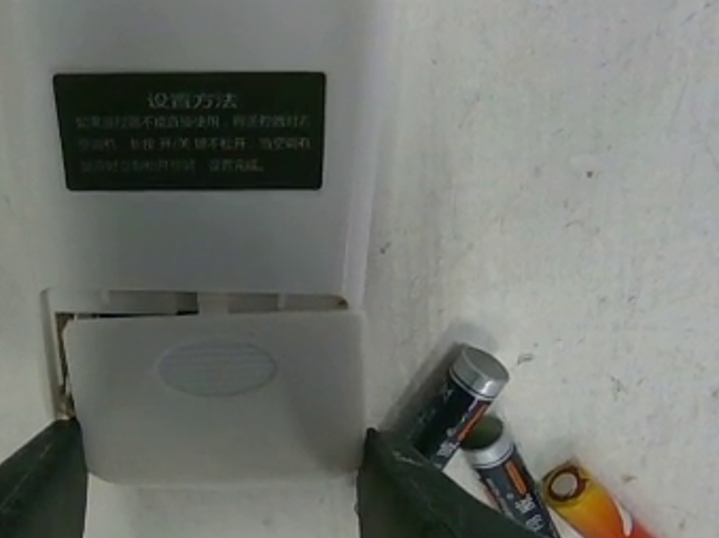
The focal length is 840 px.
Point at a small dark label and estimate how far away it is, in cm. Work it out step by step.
Pixel: (138, 130)
Edge pixels: (60, 131), (323, 131)
Size in the image = 323 - 60 = 263 px
True size ≈ 3.6 cm
Distance = focal length · true size / size in the image = 840 · 3.6 / 263 = 11.5 cm
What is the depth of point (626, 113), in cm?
13.0
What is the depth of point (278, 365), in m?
0.136
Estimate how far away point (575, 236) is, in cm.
14.2
